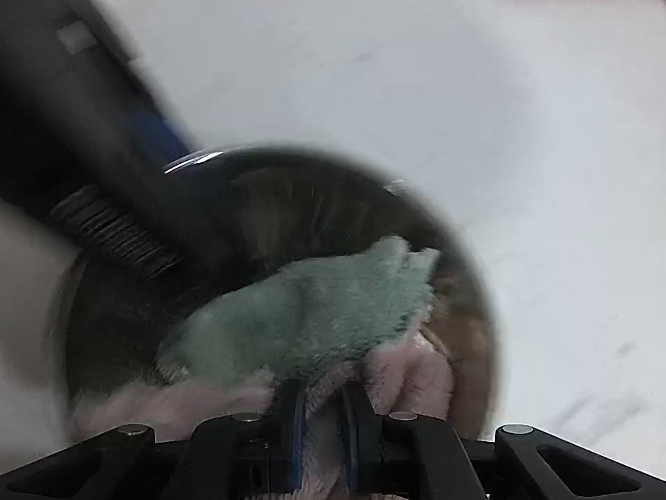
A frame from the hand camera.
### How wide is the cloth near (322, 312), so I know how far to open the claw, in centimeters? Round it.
3 cm.

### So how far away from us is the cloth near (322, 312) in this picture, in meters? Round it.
0.14 m.

